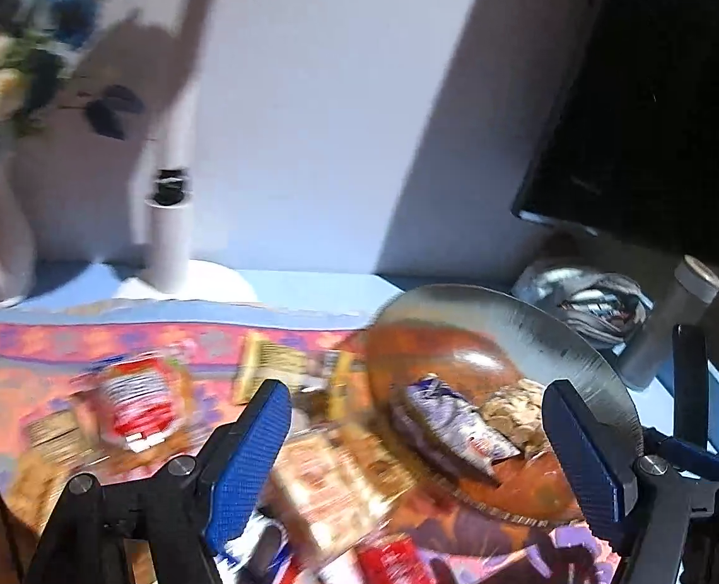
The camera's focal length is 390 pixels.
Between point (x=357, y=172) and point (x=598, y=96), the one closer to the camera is point (x=598, y=96).
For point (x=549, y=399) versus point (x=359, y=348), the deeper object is point (x=359, y=348).
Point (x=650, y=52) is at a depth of 27.9 centimetres.
